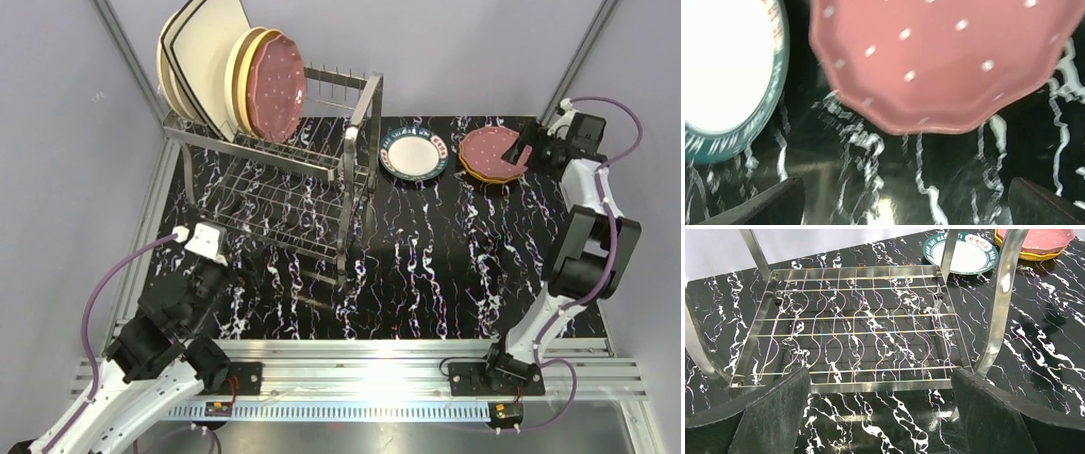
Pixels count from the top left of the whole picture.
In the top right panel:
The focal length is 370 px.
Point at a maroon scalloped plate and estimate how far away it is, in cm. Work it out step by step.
Pixel: (953, 13)
Opposite edges: (810, 22), (1080, 22)
Size in pixels = 1080 - 810 = 270 px
Actual size ≈ 18.3 cm
Depth = focal length × actual size / size in pixels = 370 × 18.3 / 270 = 25.1 cm
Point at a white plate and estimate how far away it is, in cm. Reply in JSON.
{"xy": [709, 50], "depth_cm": 36.0}
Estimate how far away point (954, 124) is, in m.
0.234
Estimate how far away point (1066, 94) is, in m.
0.252
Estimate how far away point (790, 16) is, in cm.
33.3
